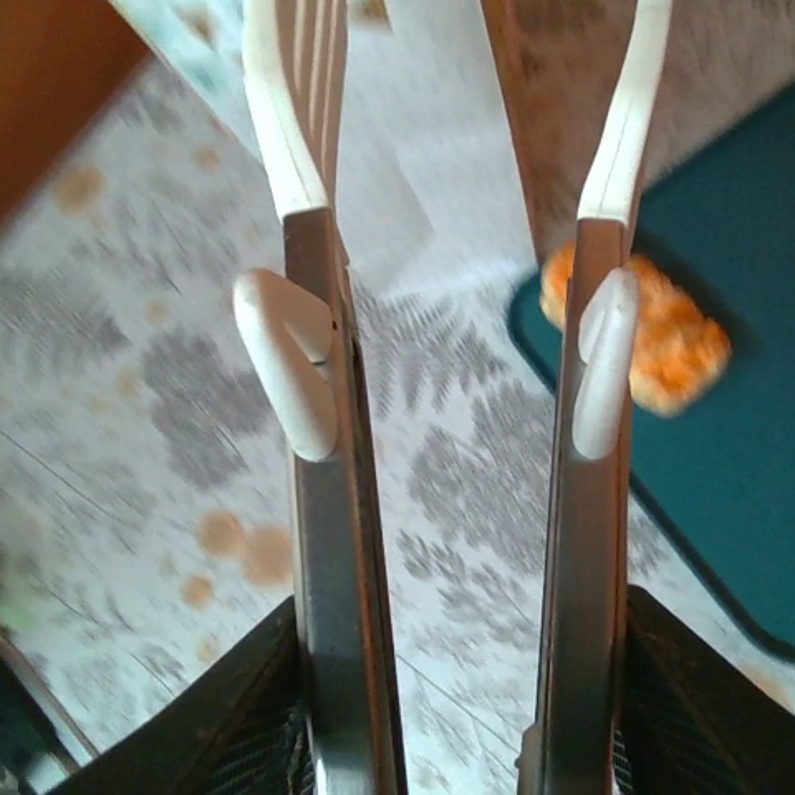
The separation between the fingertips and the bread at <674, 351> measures 0.27 metres.
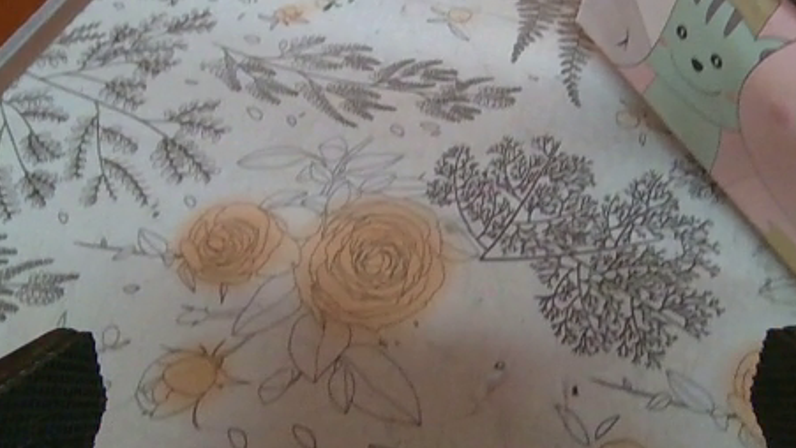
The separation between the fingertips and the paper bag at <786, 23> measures 0.11 metres.
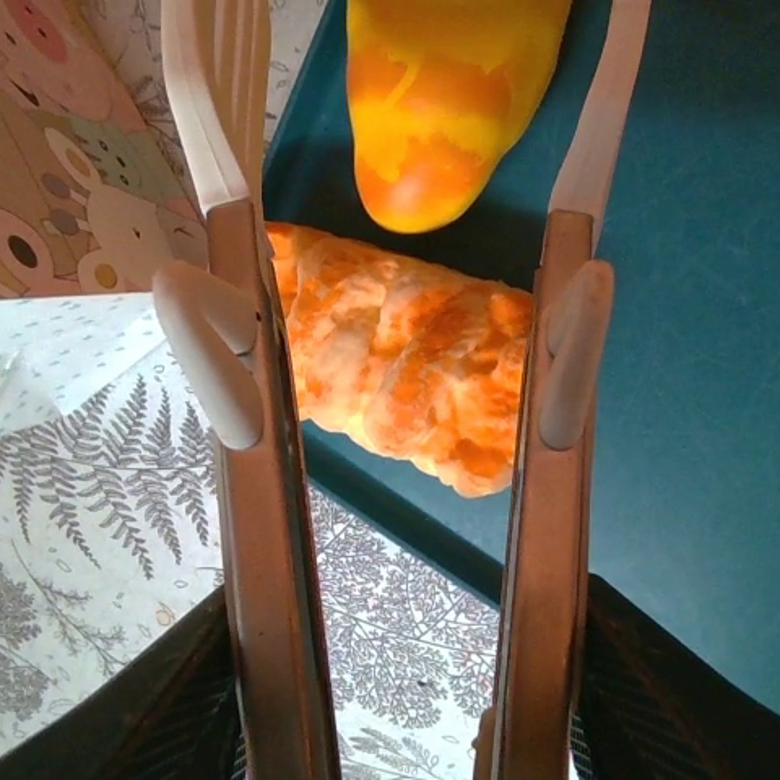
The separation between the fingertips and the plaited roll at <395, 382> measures 0.08 metres.
